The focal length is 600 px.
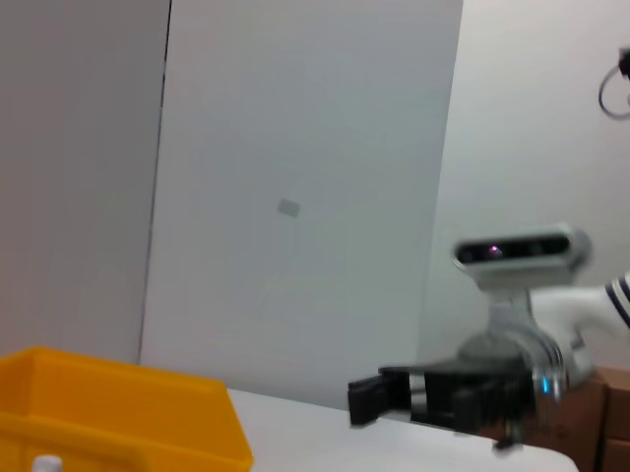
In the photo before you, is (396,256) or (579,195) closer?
(396,256)

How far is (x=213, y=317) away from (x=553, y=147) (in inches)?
82.20

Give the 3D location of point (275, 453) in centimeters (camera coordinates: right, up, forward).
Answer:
(-3.6, -23.3, 65.2)

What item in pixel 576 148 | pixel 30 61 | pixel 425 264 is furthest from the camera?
pixel 576 148

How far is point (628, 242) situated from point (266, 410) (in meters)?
2.252

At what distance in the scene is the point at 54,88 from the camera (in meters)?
0.629

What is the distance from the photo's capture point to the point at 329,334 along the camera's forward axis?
33.06 inches

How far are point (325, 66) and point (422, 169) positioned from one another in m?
0.195

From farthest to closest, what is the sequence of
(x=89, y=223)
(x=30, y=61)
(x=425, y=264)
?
(x=425, y=264) → (x=89, y=223) → (x=30, y=61)

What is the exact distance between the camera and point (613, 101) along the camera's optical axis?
2.431 meters

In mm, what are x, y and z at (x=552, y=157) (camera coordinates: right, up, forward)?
(1023, 341, 2535)

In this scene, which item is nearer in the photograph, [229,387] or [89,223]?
[89,223]

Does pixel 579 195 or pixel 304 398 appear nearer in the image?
pixel 304 398

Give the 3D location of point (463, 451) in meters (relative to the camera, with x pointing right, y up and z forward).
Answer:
(0.183, -0.252, 0.715)

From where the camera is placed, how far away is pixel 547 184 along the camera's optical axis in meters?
2.551

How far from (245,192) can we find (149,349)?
0.274 meters

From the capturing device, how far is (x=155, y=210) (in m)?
0.875

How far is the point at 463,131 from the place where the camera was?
101.27 inches

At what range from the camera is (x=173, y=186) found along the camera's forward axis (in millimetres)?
868

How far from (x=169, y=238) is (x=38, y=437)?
1.630 feet

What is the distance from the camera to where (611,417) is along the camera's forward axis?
2355 mm

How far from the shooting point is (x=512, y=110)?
2532 millimetres

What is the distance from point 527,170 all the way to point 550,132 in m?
0.181
